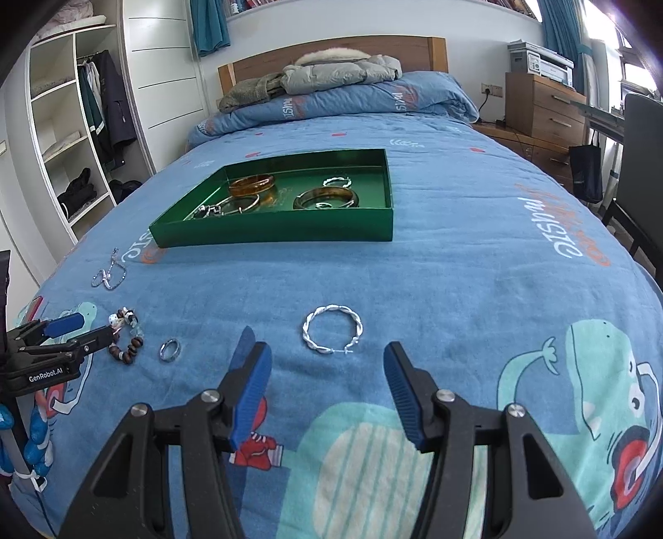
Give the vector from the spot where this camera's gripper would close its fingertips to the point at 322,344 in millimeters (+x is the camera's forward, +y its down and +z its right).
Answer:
(29, 5, -5)

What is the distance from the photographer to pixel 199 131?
1119 mm

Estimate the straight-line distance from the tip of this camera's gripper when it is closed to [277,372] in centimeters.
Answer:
4.2

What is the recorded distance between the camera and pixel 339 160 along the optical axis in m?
0.387

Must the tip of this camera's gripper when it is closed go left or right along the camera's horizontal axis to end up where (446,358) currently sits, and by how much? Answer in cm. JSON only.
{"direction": "right", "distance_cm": 7.0}

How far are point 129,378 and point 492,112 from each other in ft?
6.866

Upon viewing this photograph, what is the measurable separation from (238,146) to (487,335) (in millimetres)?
909

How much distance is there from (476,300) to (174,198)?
540 millimetres

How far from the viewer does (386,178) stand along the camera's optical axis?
284 millimetres

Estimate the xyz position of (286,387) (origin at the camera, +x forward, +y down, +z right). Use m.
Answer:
(0.139, 0.064, -0.024)

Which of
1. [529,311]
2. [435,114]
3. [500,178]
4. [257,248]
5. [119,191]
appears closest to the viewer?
[529,311]

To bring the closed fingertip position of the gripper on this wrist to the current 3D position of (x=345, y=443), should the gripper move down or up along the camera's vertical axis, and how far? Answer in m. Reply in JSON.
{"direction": "down", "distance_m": 0.049}

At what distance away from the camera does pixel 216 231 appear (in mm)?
254

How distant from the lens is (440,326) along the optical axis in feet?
0.507

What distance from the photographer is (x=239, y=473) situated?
103 millimetres

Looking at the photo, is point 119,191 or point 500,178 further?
point 119,191

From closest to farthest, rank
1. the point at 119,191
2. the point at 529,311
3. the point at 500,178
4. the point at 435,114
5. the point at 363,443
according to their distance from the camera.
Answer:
1. the point at 363,443
2. the point at 529,311
3. the point at 500,178
4. the point at 435,114
5. the point at 119,191

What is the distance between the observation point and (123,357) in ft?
0.530

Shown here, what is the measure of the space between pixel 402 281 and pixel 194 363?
0.165 meters

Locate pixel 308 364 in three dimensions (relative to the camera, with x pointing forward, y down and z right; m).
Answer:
(0.149, 0.052, -0.012)

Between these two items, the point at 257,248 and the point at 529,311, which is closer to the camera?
the point at 529,311

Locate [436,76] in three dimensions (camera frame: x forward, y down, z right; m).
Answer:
(0.940, -1.074, 0.573)

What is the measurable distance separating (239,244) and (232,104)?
4.122 feet

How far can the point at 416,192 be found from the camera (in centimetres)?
30.4

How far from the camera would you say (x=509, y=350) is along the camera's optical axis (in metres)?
0.129

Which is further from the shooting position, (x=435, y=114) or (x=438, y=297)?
(x=435, y=114)

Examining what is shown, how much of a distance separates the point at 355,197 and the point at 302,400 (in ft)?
0.732
